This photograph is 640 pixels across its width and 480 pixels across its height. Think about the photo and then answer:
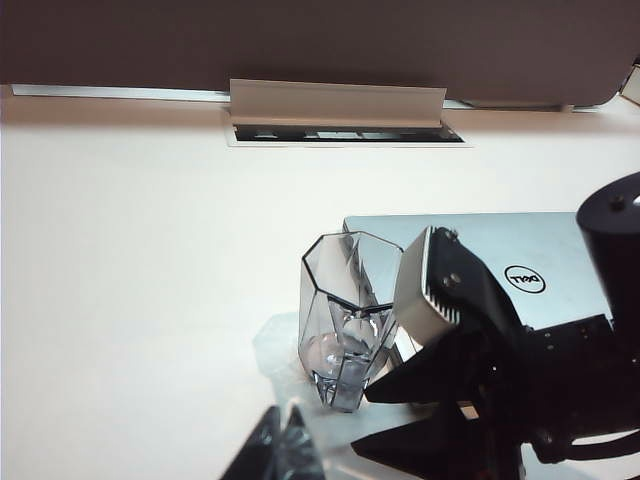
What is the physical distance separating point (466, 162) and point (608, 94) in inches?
18.07

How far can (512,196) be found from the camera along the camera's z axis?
0.625 m

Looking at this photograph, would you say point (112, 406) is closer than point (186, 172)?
Yes

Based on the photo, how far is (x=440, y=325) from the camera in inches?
8.22

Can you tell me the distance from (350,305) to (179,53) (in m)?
0.545

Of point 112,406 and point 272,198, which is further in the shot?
point 272,198

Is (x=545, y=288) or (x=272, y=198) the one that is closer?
(x=545, y=288)

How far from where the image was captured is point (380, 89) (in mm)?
749

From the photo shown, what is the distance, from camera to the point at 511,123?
84.3 centimetres

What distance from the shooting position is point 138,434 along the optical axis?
30.2 cm

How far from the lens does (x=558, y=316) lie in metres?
0.417

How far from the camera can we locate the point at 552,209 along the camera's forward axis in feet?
2.008

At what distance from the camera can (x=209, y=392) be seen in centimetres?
33.2

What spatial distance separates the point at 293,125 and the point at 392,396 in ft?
1.673

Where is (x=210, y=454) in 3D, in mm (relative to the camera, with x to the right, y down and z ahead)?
(-77, 139, 297)

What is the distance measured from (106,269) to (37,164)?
0.214 m

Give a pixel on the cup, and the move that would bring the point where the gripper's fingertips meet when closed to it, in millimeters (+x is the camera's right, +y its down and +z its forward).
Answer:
(345, 320), offset (20, 11, 184)

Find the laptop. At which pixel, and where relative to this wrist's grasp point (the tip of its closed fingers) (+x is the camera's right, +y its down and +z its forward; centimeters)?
(520, 271), offset (20.4, -0.7, 36.7)

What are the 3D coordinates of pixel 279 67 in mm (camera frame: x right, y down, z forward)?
(-76, -271, 710)
